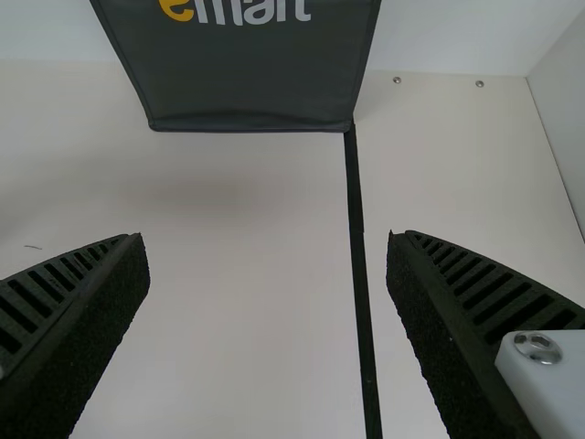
[INFO] pixel of the cream table: 229,209
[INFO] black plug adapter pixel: No black plug adapter visible.
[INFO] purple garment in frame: 0.
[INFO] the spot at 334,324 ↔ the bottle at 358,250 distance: No bottle visible.
